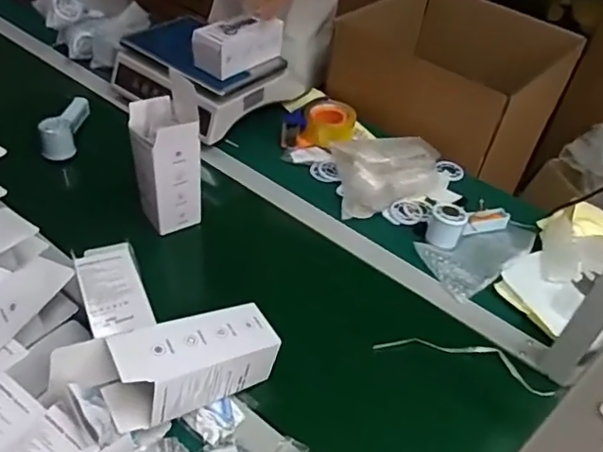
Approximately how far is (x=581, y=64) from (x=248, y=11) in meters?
1.487

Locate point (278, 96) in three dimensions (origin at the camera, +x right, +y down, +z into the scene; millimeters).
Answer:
(-47, -263, 1134)

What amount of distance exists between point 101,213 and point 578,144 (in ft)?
4.606

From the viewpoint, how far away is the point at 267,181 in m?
0.999

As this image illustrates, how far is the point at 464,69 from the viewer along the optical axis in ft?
4.313

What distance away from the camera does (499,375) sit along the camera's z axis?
2.386 feet

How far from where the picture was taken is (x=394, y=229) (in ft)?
3.102

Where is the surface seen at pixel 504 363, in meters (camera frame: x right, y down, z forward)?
(0.272, 0.185, 0.750)

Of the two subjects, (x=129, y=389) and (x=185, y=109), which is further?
(x=185, y=109)

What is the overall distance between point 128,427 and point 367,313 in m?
0.357

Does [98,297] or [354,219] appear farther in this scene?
[354,219]

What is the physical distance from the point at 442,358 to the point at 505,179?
0.685 meters

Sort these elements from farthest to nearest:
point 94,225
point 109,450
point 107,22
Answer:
point 107,22
point 94,225
point 109,450

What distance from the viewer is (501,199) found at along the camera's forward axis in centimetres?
103.9

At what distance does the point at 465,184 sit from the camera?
1.043 m

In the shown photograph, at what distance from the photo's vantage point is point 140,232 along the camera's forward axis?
1086 mm

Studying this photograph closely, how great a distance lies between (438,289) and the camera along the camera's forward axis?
84.9cm

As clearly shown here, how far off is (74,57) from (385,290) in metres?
0.851

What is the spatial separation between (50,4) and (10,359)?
0.844 m

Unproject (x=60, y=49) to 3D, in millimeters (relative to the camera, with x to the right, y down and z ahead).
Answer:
(-535, -392, 1238)

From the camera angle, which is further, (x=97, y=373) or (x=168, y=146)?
(x=168, y=146)

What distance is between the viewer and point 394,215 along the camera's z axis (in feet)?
3.153

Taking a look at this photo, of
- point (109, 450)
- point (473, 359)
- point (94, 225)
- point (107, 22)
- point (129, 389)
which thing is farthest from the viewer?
point (107, 22)
